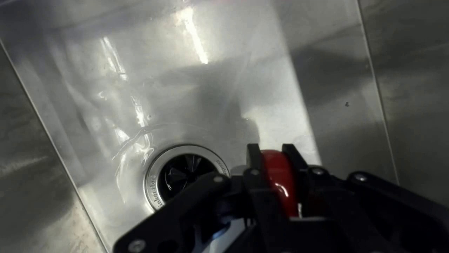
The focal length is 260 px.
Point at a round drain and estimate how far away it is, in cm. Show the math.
Location: (187, 161)
Edges: (144, 187), (215, 154)
Apparent size = sqrt((215 - 144)**2 + (187 - 154)**2) = 78 px
Physical size ~ 10.9 cm
Distance from the camera = focal length * physical size / apparent size = 260 * 10.9 / 78 = 36.3 cm
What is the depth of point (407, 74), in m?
0.302
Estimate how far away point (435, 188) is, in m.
0.328
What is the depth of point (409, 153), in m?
0.340
